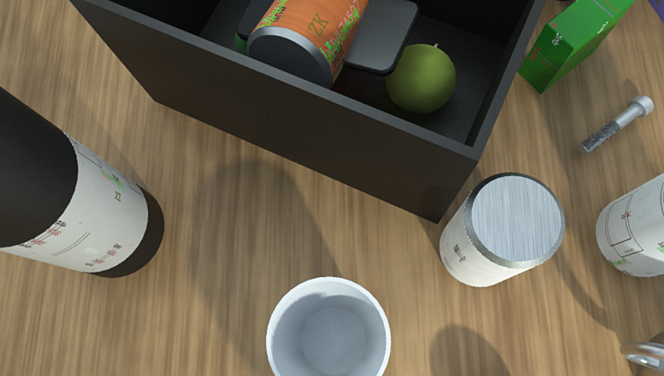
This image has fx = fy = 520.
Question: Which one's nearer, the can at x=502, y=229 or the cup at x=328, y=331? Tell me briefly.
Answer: It's the can.

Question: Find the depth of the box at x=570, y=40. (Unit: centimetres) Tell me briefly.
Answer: Around 42.5 cm.

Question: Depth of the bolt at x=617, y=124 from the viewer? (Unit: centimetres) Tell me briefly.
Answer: About 47.3 cm from the camera.

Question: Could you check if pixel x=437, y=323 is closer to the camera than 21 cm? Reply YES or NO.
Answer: NO

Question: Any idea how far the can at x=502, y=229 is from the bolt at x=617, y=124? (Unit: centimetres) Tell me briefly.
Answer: Straight line: 21.3 cm.

